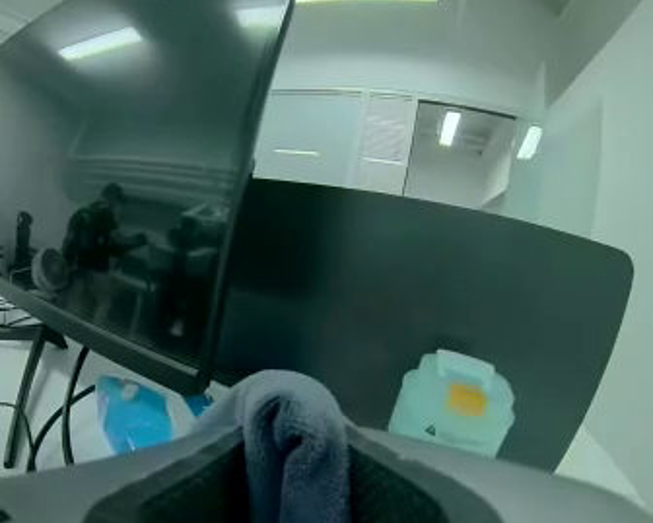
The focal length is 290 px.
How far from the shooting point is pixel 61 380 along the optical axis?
24.2 centimetres

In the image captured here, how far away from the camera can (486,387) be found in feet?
0.562

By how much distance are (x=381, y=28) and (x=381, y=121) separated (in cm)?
100.8

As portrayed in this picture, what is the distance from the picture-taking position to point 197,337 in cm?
14.7

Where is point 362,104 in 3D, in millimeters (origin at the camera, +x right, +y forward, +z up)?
(349, 2573, 1453)

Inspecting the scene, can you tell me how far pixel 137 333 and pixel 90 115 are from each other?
0.180m

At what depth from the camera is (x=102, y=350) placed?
158 mm

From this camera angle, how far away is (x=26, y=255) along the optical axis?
0.186m

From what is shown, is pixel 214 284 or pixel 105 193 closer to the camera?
pixel 214 284

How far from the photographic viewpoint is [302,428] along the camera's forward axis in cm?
7.5

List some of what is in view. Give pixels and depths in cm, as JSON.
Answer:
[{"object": "dark cloth", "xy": [300, 483], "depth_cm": 7.1}]

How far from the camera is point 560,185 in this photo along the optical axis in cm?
167.4

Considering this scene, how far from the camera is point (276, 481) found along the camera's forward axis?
75 mm

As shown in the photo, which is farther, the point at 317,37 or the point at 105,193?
the point at 317,37

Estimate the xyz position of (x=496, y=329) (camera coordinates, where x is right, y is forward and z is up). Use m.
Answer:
(0.147, 0.233, -0.056)

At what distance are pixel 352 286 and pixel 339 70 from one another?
2989mm

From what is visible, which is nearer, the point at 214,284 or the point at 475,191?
the point at 214,284

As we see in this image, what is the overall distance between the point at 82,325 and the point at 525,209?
2.491 meters
